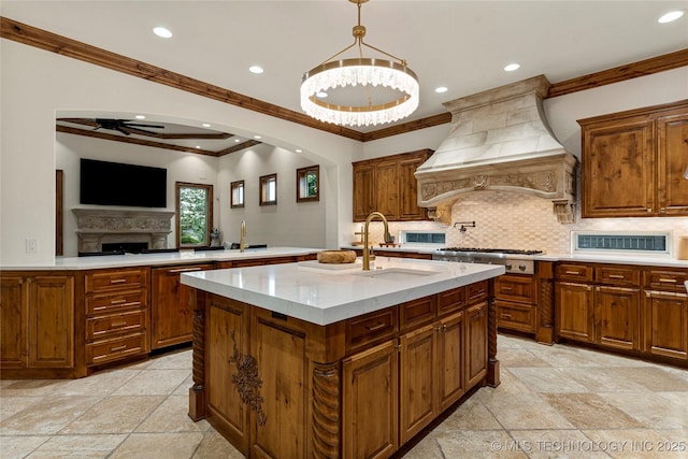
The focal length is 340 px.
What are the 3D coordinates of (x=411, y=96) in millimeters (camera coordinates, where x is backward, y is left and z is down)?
(-2611, -517, -1026)

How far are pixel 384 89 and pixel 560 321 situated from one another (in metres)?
3.37

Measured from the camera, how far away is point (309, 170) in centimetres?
670

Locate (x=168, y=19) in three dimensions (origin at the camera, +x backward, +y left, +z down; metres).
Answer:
(-2.85, 1.48, -1.76)

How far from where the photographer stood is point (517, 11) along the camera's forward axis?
8.96 feet

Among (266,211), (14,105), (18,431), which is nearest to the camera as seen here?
(18,431)

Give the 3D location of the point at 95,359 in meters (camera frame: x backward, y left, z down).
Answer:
(-3.03, 2.22, 1.16)

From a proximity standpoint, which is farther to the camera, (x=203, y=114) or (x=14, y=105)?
(x=203, y=114)

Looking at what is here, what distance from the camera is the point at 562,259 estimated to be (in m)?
3.64

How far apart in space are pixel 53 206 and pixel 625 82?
5.92 meters

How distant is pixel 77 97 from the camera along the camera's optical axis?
320 cm

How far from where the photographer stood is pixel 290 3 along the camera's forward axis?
8.66 feet

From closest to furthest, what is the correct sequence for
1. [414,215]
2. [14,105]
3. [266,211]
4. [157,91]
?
[14,105] → [157,91] → [414,215] → [266,211]

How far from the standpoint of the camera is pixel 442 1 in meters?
2.61

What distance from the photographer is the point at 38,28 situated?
2.94 metres

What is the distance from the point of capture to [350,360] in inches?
59.4

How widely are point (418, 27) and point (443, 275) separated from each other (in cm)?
221

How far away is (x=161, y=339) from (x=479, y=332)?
305cm

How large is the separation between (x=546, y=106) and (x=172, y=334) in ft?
16.8

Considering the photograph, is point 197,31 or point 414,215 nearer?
point 197,31

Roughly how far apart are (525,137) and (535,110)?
14.0 inches

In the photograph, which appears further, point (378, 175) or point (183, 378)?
point (378, 175)

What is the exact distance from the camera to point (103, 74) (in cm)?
335
